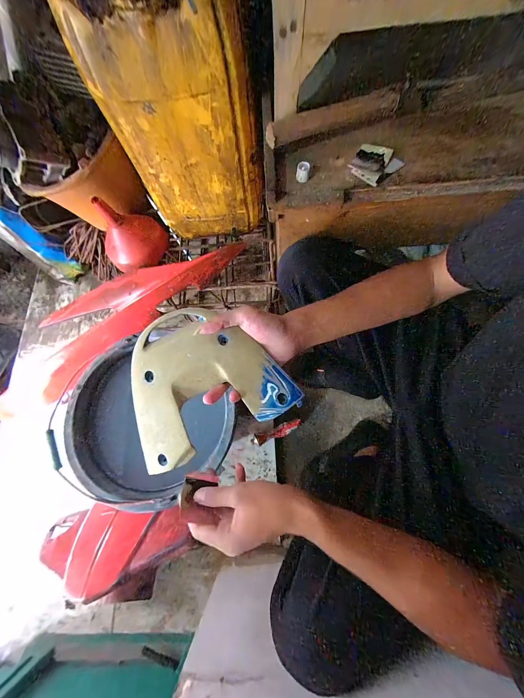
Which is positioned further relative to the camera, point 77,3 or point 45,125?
point 45,125

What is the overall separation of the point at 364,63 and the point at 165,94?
25.5cm

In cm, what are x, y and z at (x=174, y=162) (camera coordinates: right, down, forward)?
(-14.5, -30.9, 41.5)

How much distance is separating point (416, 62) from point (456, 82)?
0.241ft

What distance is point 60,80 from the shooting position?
432 millimetres

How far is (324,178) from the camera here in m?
0.34

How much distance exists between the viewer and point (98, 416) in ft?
1.62

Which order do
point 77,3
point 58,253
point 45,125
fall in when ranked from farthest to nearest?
point 58,253 > point 45,125 > point 77,3

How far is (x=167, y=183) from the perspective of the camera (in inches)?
17.83

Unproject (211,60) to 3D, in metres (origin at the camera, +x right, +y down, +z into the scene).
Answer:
(-0.062, -0.352, 0.305)

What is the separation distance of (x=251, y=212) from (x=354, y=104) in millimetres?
269

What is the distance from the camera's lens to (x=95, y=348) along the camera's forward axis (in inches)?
22.04

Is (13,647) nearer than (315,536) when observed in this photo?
No

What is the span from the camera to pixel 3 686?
468mm

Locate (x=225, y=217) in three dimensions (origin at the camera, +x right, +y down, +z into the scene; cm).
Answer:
(-8.0, -28.3, 54.0)

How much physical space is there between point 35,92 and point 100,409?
1.915 feet

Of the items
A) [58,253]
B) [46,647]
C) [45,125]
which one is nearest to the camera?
[45,125]

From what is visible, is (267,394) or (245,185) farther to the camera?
(245,185)

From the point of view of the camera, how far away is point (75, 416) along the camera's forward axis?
18.57 inches

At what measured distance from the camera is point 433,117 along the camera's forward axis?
0.37 meters

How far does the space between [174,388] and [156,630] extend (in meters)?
0.66

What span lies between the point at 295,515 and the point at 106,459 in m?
0.39

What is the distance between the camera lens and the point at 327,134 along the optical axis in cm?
35.8
